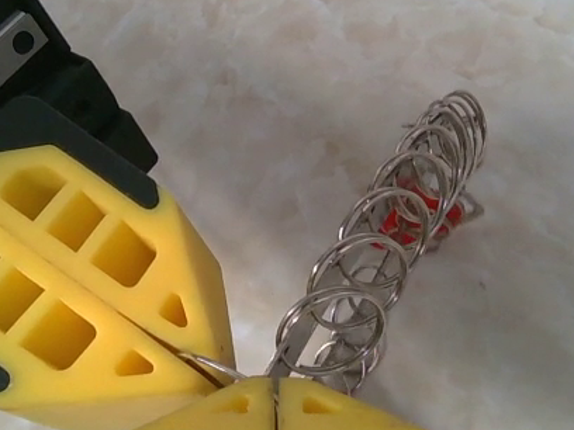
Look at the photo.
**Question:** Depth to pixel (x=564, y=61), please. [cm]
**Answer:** 26 centimeters

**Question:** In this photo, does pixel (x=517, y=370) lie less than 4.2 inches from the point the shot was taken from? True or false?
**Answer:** false

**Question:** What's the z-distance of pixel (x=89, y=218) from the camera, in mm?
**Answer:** 113 millimeters

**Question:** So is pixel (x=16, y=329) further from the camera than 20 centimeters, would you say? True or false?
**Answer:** false

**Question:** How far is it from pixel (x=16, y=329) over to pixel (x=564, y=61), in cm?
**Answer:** 26 centimeters

